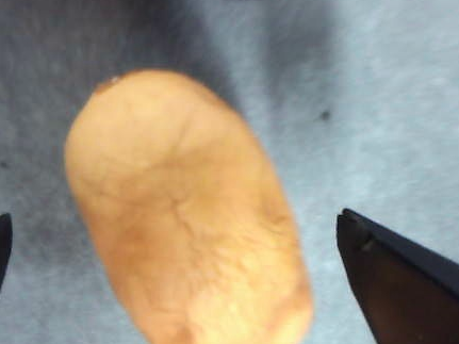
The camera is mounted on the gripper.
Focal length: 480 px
Operator: Which way, and how far, should the hand shift sideways to be centered on the potato located at (187, 219) in inches?
Robot: Right by 0.1 inches
Operator: In the wrist camera's image, what's the vertical gap between the potato located at (187, 219) and the gripper's pointing direction in inches?
Robot: Up by 0.3 inches
